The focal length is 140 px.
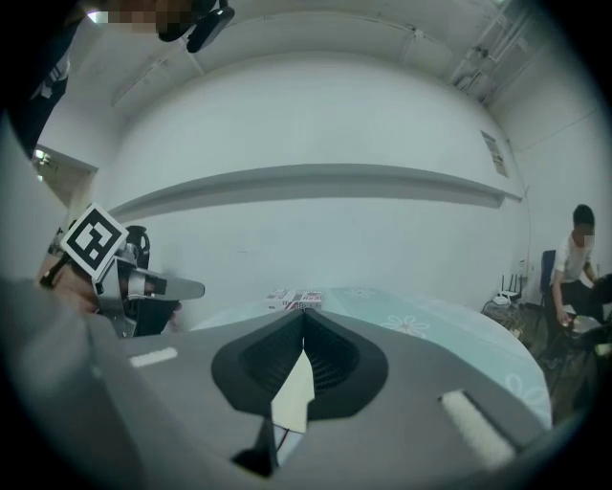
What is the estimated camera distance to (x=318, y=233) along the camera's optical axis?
924 mm

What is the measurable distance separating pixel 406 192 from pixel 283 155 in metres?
0.90

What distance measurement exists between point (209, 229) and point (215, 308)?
608 millimetres

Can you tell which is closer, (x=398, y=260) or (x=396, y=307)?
(x=396, y=307)

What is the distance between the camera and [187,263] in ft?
3.18

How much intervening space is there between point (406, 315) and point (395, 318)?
0.168 feet

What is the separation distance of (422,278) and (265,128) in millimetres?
1524

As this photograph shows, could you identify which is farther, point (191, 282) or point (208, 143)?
point (208, 143)

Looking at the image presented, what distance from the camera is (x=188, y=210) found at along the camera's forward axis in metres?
0.99

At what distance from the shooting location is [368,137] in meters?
0.78

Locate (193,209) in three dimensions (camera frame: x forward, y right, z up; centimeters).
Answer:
(99.1, -93.1, 27.2)

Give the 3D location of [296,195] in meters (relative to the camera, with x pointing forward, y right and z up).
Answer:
(0.950, -0.069, 0.316)

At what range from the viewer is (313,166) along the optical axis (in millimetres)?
818

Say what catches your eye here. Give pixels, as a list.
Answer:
- page [292,397]

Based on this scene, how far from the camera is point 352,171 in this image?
34.64 inches

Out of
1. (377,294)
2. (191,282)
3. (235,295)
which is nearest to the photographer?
(191,282)

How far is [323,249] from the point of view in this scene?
0.92 meters

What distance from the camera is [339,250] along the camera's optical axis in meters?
0.91
